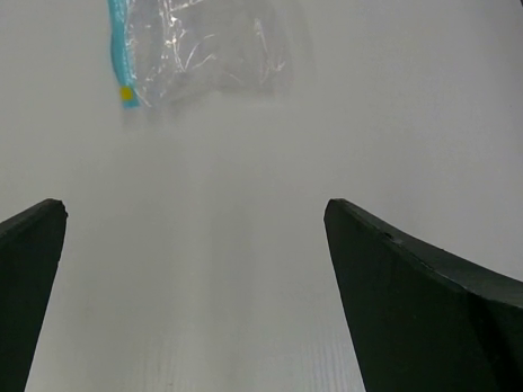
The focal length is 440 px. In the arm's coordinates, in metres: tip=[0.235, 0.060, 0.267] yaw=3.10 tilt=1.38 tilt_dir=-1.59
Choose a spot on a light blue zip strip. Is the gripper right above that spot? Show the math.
Light blue zip strip: at (126, 76)
Where the gripper would land: (230, 319)
Offset right in the image ≈ -0.103 m
Offset up in the image ≈ 0.246 m
Image right, in the arm's axes = (cos(yaw), sin(yaw)) = (cos(3.10), sin(3.10)) = (-0.999, 0.042)
Image up, in the arm's axes = (-sin(yaw), cos(yaw)) = (-0.042, -0.999)
Move = offset right · image right + offset up · image up = -0.103 · (-0.999, 0.042) + 0.246 · (-0.042, -0.999) = (0.093, -0.250) m
Target = tip + move = (0.235, 0.060) + (0.093, -0.250) = (0.328, -0.190) m
Distance to move = √(0.093² + (-0.250)²) = 0.267 m
Lined up (within 0.02 m)? 0.267 ≥ 0.02, so no
